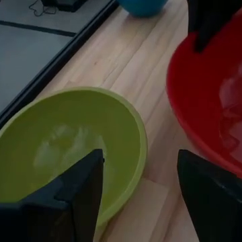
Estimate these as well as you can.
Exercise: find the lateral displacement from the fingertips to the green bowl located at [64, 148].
Best guess: 10.0 centimetres to the left.
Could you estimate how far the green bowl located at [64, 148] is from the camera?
Roughly 31.8 centimetres from the viewpoint.
